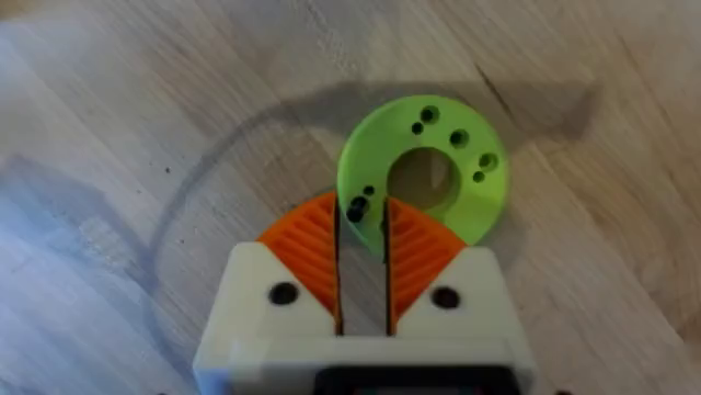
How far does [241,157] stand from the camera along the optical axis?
22.1 cm

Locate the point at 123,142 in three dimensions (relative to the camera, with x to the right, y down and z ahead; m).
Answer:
(-0.127, -0.027, 0.220)

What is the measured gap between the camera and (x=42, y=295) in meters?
0.237

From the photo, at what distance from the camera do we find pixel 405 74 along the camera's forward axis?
213 mm

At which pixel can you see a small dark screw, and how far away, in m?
(356, 209), 0.214 m

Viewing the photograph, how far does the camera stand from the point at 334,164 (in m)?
0.222

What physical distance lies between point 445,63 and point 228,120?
120 millimetres

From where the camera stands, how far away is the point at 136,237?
23.0 cm

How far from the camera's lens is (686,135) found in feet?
0.720

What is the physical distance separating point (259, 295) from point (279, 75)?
12.3cm

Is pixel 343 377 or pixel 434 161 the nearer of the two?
pixel 343 377

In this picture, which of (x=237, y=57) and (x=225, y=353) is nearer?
(x=225, y=353)

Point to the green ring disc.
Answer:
[487,191]

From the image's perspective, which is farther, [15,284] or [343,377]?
[15,284]

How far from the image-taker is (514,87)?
0.214m

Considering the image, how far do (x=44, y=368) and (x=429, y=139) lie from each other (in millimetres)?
269

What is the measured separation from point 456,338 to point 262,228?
14.2cm

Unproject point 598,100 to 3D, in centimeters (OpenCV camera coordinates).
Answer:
(13.1, -4.9, 21.6)

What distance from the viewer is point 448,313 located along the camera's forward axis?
128 mm
